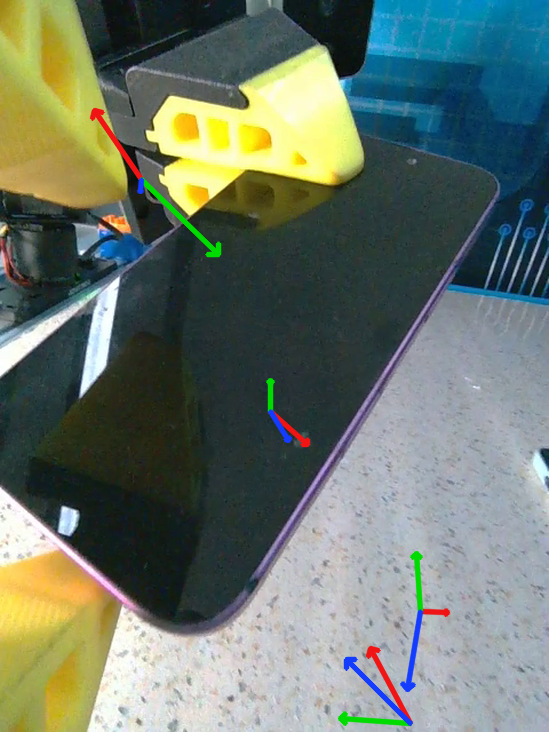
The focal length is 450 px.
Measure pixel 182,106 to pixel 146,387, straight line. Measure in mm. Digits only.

89

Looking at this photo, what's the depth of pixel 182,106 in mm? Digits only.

127

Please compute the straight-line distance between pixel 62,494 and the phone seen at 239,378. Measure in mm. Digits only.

37

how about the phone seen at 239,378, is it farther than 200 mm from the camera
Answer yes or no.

No.

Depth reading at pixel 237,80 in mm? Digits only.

119

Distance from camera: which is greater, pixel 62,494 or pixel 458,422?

pixel 458,422

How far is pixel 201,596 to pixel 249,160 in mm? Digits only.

119

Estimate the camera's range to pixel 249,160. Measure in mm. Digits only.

135

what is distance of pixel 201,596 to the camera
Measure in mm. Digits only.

62

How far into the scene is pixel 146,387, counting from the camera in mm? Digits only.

86

